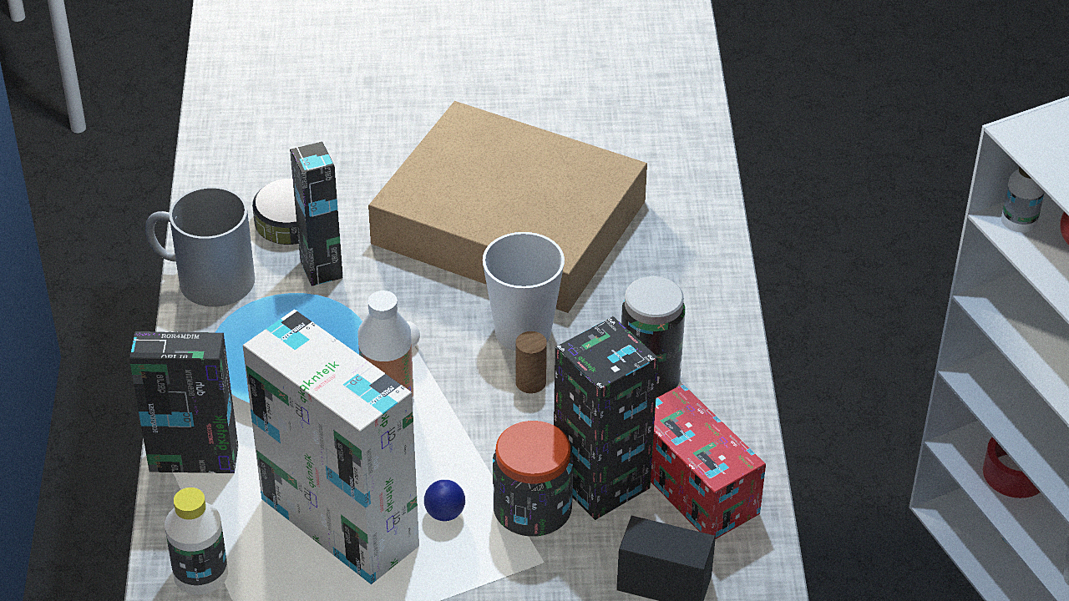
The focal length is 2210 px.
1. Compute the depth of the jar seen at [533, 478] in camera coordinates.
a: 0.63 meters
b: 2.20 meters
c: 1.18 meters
b
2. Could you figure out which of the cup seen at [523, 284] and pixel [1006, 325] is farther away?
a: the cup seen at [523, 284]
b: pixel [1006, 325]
b
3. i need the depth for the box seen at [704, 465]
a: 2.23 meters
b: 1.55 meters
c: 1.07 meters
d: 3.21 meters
a
